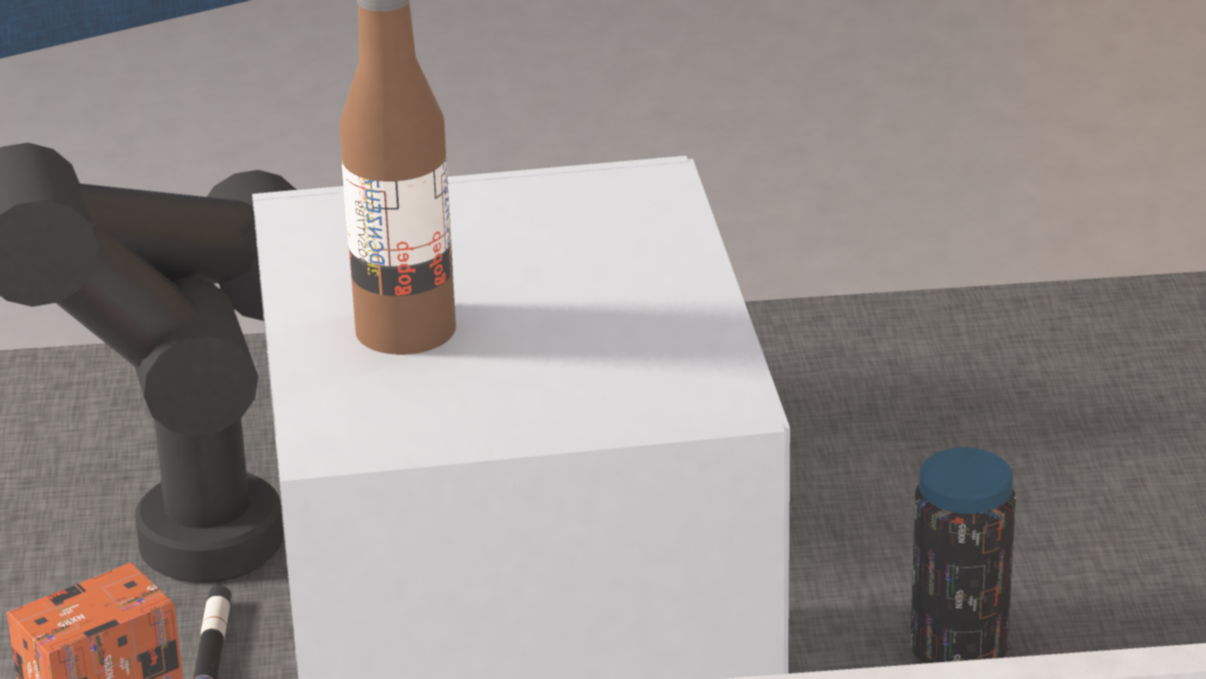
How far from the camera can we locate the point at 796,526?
2.31 meters

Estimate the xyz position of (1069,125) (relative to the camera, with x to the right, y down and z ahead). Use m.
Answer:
(0.715, -0.328, 4.774)

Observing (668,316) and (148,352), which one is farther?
(148,352)

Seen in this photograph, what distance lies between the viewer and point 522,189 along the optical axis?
199.6 centimetres

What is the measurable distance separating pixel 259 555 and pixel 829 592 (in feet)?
1.36

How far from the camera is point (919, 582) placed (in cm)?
212.3

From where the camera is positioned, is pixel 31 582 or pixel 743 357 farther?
pixel 31 582

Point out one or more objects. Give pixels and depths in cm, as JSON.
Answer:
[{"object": "jar", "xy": [962, 557], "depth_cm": 208.9}]

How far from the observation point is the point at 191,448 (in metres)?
2.23

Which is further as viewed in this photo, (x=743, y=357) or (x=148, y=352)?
(x=148, y=352)

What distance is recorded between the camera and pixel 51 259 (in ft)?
6.90

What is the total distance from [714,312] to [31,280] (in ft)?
1.70

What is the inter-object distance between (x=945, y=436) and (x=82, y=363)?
2.303 ft

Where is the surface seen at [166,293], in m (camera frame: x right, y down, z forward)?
(-0.305, -0.032, 2.176)

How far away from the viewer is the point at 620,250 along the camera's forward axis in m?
1.93

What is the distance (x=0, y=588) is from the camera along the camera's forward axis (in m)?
2.26

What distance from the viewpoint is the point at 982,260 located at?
174.13 inches

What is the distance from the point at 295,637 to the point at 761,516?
0.27m
